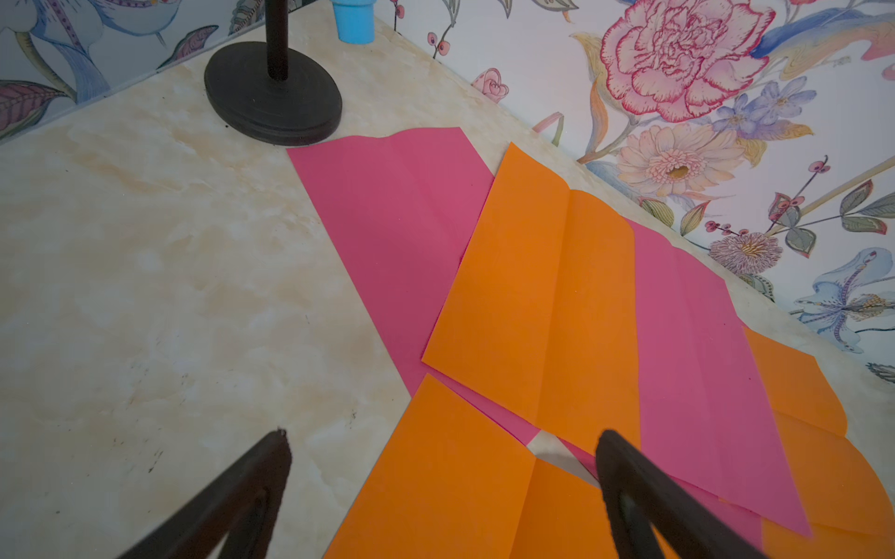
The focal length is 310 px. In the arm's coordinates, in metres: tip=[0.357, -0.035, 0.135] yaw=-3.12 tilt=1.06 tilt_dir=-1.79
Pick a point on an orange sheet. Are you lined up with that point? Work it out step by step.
Orange sheet: pixel (548, 365)
Going straight down, the gripper lands at: (365, 463)
Gap right in the image ≈ 0.152 m
Gap up in the image ≈ 0.071 m
Image right, in the arm's axes = (cos(yaw), sin(yaw)) = (cos(-3.12), sin(-3.12)) = (-1.000, -0.022)
Image up, in the arm's axes = (-sin(yaw), cos(yaw)) = (0.022, -1.000)
Move = gap right × image right + gap up × image up = 0.152 × (-1.000, -0.022) + 0.071 × (0.022, -1.000) = (-0.150, -0.074) m
New position = tip + move = (0.357, -0.035) + (-0.150, -0.074) = (0.207, -0.109) m
Distance to move = √((-0.150)² + (-0.074)²) = 0.167 m
Lined up (within 0.02 m)? 0.167 ≥ 0.02, so no
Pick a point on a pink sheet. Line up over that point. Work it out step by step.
Pink sheet: pixel (710, 437)
Going straight down, the gripper lands at: (365, 463)
Gap right in the image ≈ 0.339 m
Gap up in the image ≈ 0.022 m
Image right, in the arm's axes = (cos(yaw), sin(yaw)) = (cos(-3.12), sin(-3.12)) = (-1.000, -0.022)
Image up, in the arm's axes = (-sin(yaw), cos(yaw)) = (0.022, -1.000)
Move = gap right × image right + gap up × image up = 0.339 × (-1.000, -0.022) + 0.022 × (0.022, -1.000) = (-0.339, -0.029) m
New position = tip + move = (0.357, -0.035) + (-0.339, -0.029) = (0.018, -0.064) m
Distance to move = √((-0.339)² + (-0.029)²) = 0.340 m
Lined up already (within 0.02 m)? 0.340 ≥ 0.02, so no
